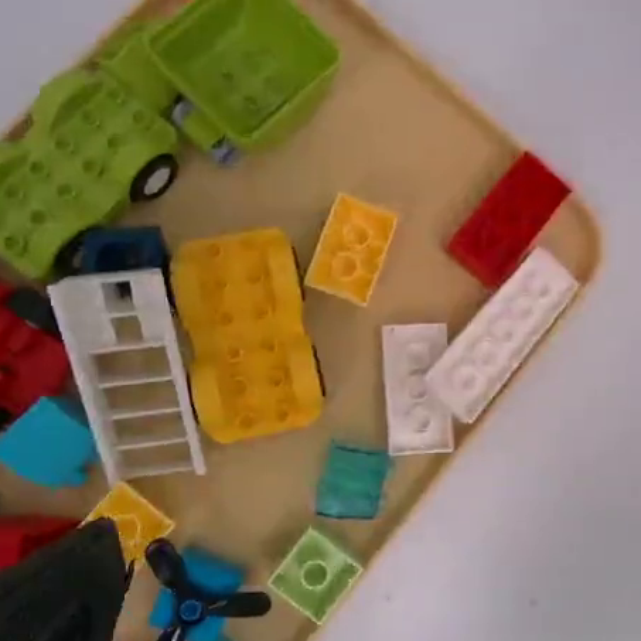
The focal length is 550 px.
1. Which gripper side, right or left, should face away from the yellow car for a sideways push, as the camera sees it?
right
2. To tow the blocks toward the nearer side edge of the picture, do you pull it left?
no
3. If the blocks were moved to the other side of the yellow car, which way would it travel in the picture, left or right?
left
